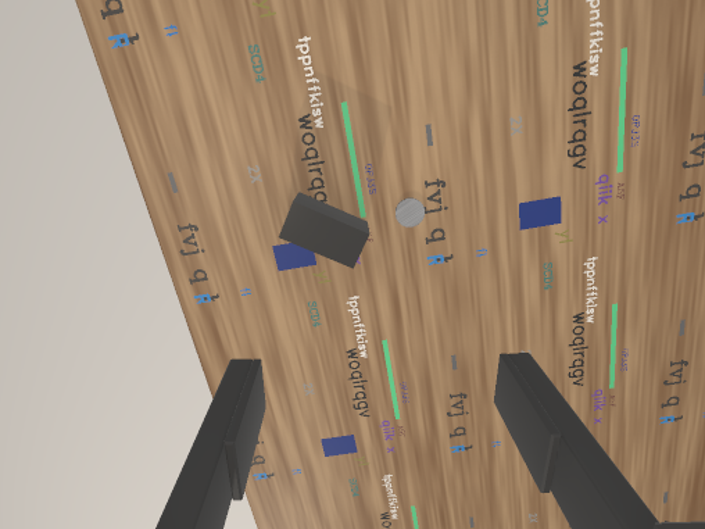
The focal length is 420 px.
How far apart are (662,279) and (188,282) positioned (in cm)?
31.4

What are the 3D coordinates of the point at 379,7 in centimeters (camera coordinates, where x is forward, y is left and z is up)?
(22.5, -1.4, 13.7)

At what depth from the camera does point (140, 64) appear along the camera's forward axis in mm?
233

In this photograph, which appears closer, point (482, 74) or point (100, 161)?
point (482, 74)

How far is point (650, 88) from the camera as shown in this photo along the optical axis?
0.240 metres

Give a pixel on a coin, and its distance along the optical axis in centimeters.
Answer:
(410,213), 26.1 centimeters

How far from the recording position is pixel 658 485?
1.114 feet

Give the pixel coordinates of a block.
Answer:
(325, 229)

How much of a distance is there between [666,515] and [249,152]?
43.5 cm

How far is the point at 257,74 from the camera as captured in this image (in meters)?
0.236

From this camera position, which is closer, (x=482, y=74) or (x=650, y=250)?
(x=482, y=74)

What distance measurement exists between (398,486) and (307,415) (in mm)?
99

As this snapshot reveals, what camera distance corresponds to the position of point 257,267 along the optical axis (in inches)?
10.79

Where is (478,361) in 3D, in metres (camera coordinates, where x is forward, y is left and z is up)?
(0.300, -0.089, -0.069)

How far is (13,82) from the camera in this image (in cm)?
94.9

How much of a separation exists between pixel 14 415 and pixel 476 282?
1.538 meters

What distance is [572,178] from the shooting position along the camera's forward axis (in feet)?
0.842

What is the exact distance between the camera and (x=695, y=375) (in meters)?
0.305
